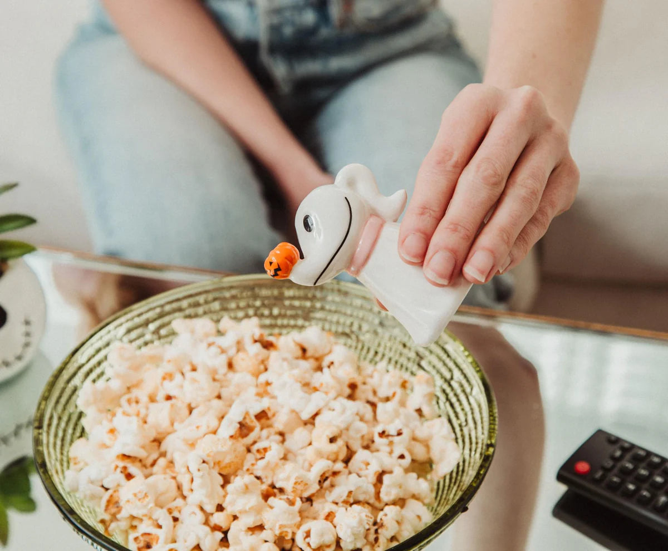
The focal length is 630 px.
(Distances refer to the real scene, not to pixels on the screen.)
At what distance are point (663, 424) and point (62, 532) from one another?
0.58 m

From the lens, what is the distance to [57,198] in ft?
4.65

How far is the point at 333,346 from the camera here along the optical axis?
2.02ft

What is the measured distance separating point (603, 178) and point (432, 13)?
0.42 meters

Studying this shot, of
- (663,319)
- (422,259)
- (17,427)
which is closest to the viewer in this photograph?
(422,259)

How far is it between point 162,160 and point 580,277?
0.84 m

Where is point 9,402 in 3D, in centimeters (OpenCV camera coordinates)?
(-35, 14, 69)

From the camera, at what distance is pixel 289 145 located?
3.58 feet

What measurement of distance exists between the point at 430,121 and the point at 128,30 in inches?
21.5

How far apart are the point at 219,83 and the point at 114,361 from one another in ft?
2.14

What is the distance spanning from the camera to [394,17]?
3.48ft

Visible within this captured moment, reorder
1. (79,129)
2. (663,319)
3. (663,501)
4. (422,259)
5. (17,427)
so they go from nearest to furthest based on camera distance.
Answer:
(422,259)
(663,501)
(17,427)
(79,129)
(663,319)

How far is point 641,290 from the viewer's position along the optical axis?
126cm

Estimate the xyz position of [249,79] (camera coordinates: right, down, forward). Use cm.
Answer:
(-15, -35, 112)

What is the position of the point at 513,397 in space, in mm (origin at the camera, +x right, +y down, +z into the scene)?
(189, 128, 669)

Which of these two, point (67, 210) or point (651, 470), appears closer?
point (651, 470)

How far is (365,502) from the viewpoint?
0.49 metres

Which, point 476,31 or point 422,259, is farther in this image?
point 476,31

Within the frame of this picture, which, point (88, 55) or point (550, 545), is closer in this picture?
point (550, 545)

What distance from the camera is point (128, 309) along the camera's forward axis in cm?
64

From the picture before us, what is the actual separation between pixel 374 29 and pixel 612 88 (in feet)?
1.63

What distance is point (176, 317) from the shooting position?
659 mm

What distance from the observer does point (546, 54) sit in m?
0.67
